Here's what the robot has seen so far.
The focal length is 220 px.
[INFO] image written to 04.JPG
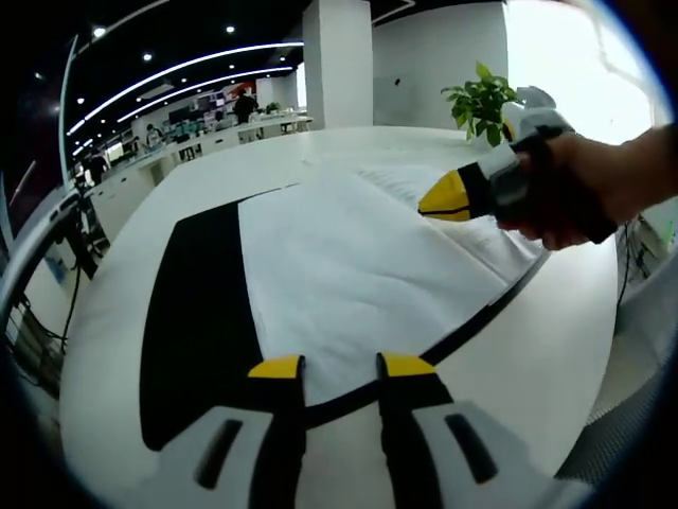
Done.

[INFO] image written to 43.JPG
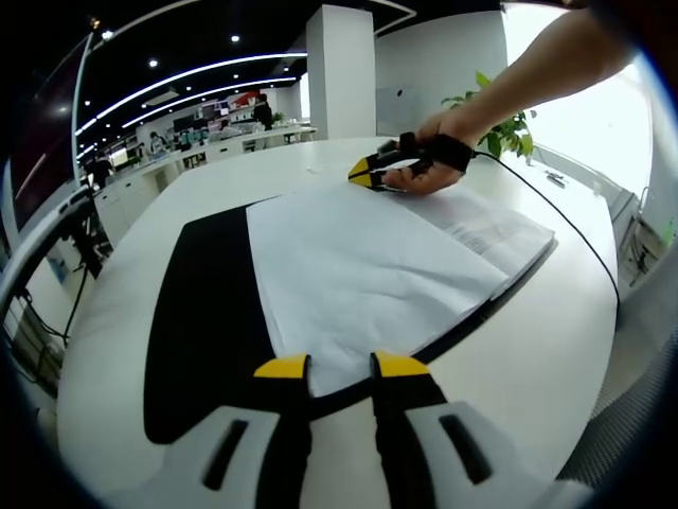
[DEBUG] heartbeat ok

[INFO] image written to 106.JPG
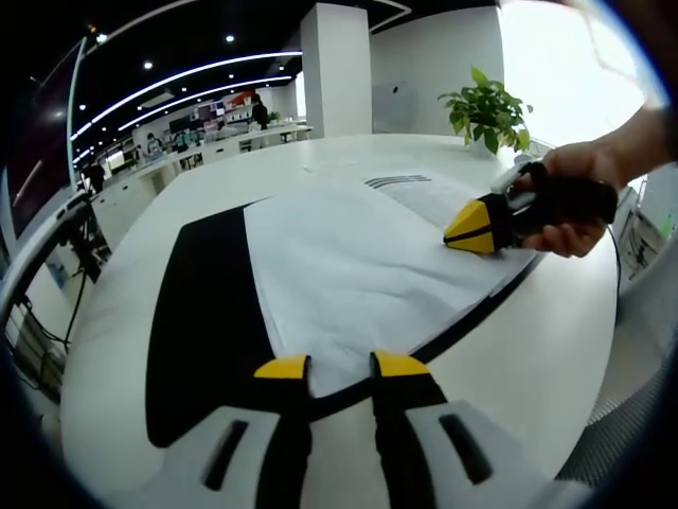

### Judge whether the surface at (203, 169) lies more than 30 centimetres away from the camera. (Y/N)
Y.

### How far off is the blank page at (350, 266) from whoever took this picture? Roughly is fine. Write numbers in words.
Nineteen centimetres.

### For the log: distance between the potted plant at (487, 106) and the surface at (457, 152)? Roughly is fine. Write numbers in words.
Twenty-four centimetres.

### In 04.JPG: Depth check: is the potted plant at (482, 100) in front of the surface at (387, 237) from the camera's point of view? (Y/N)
N.

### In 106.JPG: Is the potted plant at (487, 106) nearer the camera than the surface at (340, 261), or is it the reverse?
The surface at (340, 261).

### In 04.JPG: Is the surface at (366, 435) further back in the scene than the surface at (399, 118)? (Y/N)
N.

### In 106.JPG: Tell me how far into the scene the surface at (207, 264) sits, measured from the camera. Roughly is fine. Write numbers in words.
Twenty-one centimetres.

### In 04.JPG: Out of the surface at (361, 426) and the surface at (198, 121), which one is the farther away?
The surface at (198, 121).

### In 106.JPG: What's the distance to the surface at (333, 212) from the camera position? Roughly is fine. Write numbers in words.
Twenty-seven centimetres.

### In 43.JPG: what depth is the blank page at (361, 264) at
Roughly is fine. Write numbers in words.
Nineteen centimetres.

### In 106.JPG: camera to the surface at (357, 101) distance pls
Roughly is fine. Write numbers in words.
Two hundred forty-five centimetres.

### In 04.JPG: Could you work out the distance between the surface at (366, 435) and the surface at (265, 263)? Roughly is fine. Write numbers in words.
Sixteen centimetres.

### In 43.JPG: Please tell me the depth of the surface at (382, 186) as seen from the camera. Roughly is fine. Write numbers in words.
Thirty-two centimetres.

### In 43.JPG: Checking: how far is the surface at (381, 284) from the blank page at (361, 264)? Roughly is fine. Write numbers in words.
Three centimetres.

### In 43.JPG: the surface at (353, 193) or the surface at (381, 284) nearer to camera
The surface at (381, 284).

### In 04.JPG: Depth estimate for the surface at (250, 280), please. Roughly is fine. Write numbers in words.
Eighteen centimetres.

